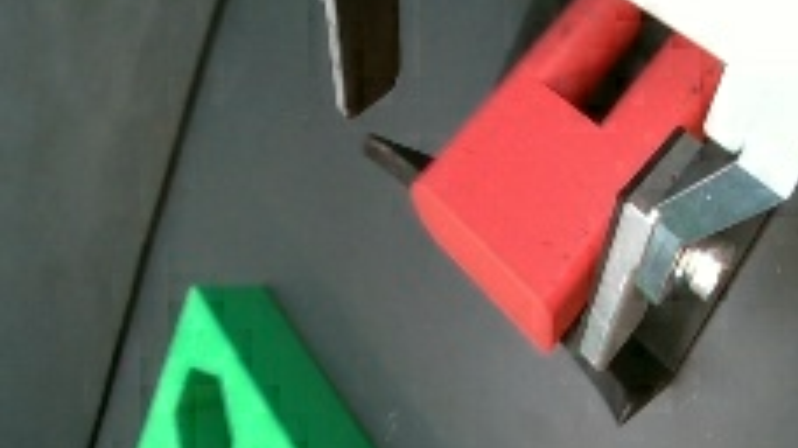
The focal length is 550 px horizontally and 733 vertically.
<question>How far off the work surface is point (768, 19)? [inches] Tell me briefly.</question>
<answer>It's 6.6 inches up.</answer>
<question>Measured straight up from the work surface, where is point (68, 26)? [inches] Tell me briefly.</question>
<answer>Its height is 2.6 inches.</answer>
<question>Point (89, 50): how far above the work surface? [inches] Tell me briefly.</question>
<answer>Its height is 2.2 inches.</answer>
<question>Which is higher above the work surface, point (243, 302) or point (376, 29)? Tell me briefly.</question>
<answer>It's point (376, 29).</answer>
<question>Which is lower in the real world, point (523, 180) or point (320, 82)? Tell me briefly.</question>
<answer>Point (320, 82) is lower.</answer>
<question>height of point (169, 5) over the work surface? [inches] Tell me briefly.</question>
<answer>It's 1.1 inches up.</answer>
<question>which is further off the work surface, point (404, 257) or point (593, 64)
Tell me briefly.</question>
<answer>It's point (593, 64).</answer>
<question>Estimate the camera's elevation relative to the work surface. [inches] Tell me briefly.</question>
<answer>The camera is at 9.4 inches.</answer>
